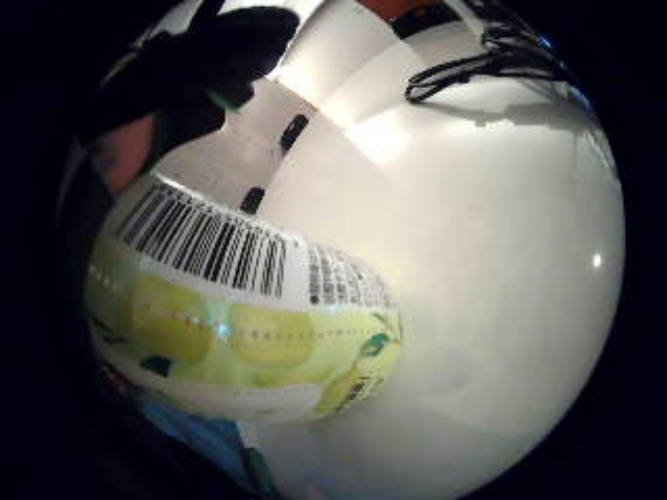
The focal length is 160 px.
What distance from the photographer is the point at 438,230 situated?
5.7 cm

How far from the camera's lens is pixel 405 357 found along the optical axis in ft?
0.16

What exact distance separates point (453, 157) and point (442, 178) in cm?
1.3

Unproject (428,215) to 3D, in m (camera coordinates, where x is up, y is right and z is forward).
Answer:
(0.011, 0.039, 0.062)

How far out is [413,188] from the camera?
7.0 cm

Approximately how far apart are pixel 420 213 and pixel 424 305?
0.127 ft

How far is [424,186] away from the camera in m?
0.07

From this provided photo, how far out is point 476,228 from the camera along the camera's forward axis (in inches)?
1.75

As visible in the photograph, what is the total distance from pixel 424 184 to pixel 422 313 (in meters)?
0.06

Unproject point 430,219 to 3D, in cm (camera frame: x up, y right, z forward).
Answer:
(0.9, 3.9, 6.0)

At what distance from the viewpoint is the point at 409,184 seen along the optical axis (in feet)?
0.24

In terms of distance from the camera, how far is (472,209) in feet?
0.15

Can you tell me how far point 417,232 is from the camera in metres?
0.06

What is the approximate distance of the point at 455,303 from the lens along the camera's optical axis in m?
0.04

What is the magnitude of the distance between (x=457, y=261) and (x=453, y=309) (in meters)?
0.02

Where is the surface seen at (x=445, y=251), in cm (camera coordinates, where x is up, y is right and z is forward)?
(-0.4, 4.0, 5.3)
